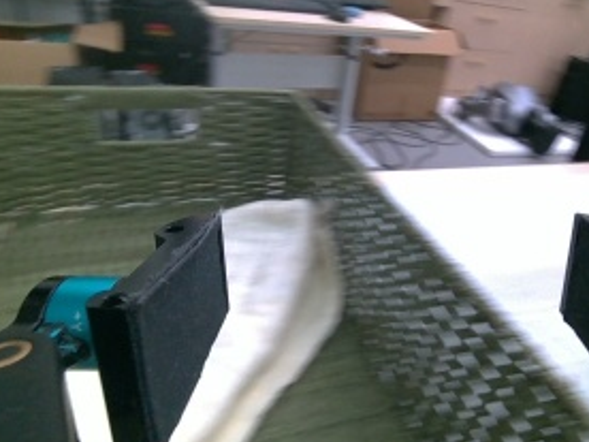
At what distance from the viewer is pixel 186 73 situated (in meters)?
2.766

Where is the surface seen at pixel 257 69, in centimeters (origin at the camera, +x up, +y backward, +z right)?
(63.8, -197.7, -15.1)

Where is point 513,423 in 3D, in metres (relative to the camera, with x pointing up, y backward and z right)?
(-0.087, -0.189, 0.094)

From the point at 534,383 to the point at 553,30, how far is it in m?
3.429

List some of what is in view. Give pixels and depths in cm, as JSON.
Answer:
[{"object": "basket wall", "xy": [432, 314], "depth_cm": 24.3}, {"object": "cloth", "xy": [269, 272], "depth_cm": 37.5}]

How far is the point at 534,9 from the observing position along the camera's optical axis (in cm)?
277.6

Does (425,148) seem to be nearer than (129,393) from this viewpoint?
No

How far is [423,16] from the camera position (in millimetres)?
2661

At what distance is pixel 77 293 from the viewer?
0.269 ft

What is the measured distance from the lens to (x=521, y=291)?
403 millimetres

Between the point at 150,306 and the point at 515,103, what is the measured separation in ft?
9.082

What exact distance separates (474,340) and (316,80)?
200.0cm

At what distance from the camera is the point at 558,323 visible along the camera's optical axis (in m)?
0.370

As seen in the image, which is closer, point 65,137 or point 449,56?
point 65,137

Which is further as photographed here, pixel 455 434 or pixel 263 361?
pixel 263 361

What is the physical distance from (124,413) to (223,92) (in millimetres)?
377

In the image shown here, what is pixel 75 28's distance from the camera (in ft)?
8.256

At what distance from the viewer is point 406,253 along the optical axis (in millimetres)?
263
